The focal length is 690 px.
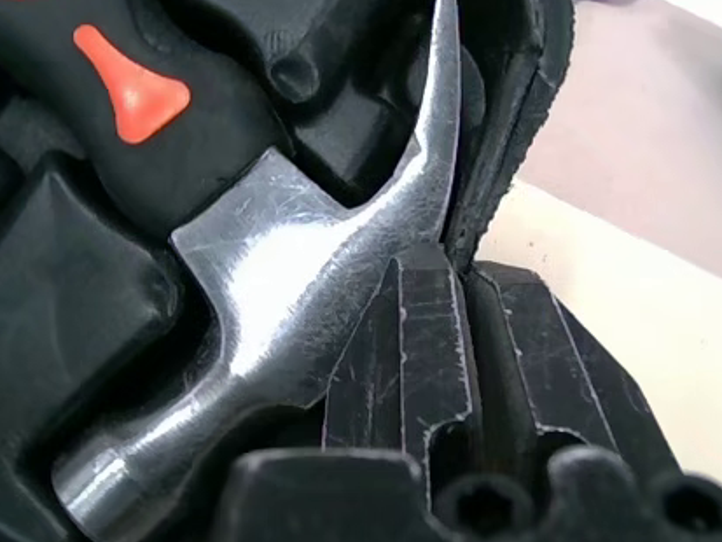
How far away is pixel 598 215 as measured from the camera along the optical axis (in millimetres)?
255

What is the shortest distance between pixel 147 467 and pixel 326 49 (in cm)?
7.7

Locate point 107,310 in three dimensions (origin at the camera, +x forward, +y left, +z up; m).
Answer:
(0.117, 0.041, -0.006)

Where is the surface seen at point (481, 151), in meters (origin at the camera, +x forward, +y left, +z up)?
(0.118, -0.021, 0.021)

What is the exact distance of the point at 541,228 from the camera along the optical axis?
9.38 inches

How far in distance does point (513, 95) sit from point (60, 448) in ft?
0.316

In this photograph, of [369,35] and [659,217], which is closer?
[369,35]

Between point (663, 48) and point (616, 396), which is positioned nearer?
point (616, 396)

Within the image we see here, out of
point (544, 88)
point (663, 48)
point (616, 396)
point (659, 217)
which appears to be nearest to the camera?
point (616, 396)

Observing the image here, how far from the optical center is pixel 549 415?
67mm

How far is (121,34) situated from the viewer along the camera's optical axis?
0.121 metres

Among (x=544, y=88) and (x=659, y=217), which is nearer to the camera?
(x=544, y=88)

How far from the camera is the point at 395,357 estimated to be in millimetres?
75

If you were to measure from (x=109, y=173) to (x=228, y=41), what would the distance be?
0.032m

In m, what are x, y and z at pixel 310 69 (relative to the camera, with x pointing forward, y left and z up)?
(0.122, 0.009, 0.036)

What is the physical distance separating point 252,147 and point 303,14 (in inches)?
1.04

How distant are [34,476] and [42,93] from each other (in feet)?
0.217

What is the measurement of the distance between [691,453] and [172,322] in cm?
14.2

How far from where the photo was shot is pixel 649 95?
35.4 centimetres

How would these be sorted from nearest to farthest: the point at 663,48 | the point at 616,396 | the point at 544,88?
the point at 616,396 → the point at 544,88 → the point at 663,48

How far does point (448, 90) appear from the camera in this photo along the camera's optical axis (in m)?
0.119

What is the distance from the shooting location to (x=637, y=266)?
0.238 meters

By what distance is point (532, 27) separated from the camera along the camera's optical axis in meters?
0.114
